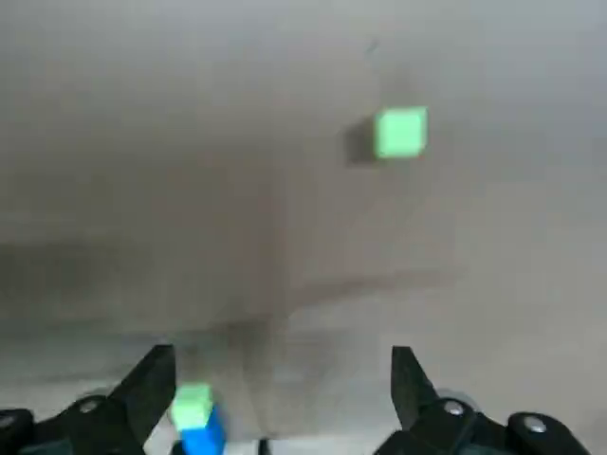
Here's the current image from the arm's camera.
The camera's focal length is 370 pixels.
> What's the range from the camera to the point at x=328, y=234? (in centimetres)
I'd estimate 22.3 centimetres.
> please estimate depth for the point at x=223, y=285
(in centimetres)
Roughly 23.1 centimetres.
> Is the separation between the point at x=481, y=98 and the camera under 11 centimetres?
no
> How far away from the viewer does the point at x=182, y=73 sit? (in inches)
Estimated at 7.5 inches.
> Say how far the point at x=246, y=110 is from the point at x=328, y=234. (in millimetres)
85 millimetres
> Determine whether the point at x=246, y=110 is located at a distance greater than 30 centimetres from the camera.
no
